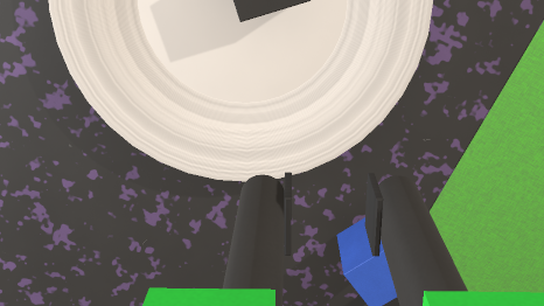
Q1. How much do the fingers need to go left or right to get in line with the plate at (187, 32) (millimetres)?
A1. 81 mm to the left

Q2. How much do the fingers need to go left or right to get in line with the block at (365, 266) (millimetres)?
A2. 43 mm to the right

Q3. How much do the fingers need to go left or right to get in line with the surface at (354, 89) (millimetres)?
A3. 34 mm to the right

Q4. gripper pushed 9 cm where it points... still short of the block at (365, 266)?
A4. Yes

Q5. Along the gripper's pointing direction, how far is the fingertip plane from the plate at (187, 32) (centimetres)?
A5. Roughly 25.9 cm

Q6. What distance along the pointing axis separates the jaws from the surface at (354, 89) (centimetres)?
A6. Roughly 25.0 cm

